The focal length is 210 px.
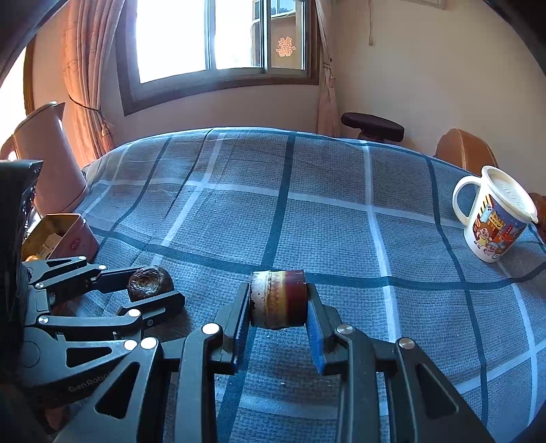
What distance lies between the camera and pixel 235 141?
10.70 inches

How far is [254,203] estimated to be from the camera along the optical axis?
8.99 inches

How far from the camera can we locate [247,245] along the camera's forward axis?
194mm

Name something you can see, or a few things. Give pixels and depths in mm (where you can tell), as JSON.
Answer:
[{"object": "lidded cartoon mug", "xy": [491, 218]}, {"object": "pink jug", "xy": [48, 153]}, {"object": "dark fruit", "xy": [148, 281], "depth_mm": 135}]

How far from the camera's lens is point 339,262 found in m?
0.175

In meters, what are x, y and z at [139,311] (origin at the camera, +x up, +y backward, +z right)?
(-0.046, -0.099, -0.081)

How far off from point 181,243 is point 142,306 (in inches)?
3.55

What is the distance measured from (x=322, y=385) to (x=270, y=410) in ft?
0.117

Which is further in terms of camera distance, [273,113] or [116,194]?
[273,113]

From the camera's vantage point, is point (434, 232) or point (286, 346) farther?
point (434, 232)

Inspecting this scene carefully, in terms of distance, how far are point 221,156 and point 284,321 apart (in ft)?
0.782

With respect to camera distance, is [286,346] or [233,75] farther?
[233,75]

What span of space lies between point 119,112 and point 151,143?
2.700 feet

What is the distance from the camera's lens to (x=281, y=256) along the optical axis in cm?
18.3

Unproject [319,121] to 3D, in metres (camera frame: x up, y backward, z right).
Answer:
(1.216, -1.987, 0.470)

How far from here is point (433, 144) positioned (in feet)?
4.997

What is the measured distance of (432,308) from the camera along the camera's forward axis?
134mm

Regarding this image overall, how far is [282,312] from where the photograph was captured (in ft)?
0.324
